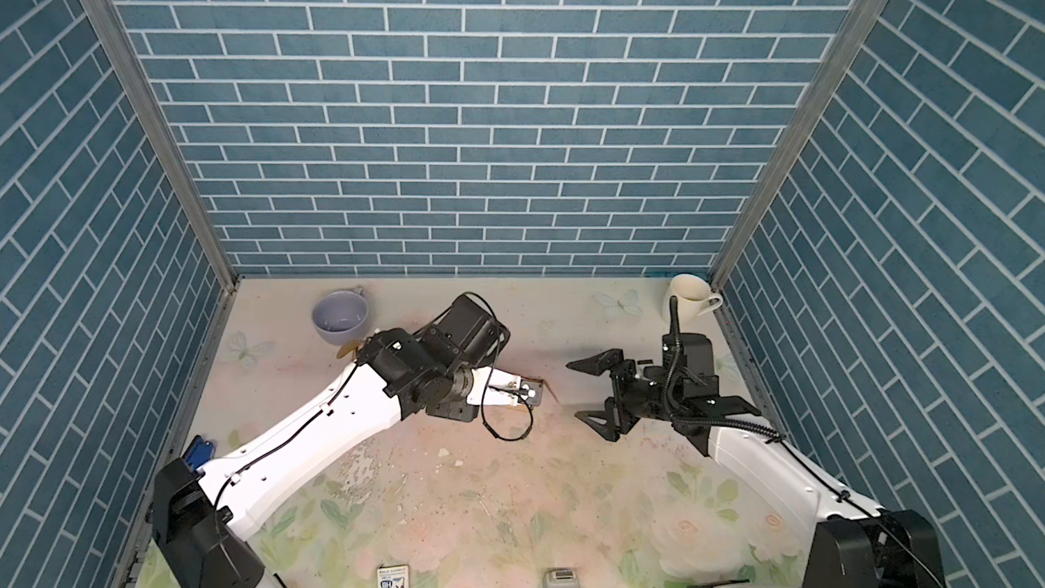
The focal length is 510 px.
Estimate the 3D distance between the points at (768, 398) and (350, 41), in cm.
107.5
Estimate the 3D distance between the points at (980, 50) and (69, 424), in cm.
132.9
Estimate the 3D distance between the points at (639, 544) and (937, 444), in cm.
43.3
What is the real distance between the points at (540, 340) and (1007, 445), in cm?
71.0
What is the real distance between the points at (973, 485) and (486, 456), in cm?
67.1
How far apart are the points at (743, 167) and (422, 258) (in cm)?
71.8
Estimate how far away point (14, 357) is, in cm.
65.8
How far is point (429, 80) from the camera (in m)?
0.915
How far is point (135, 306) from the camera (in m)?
0.915
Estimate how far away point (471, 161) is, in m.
1.034
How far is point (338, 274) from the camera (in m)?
1.282
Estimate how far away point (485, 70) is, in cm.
89.9
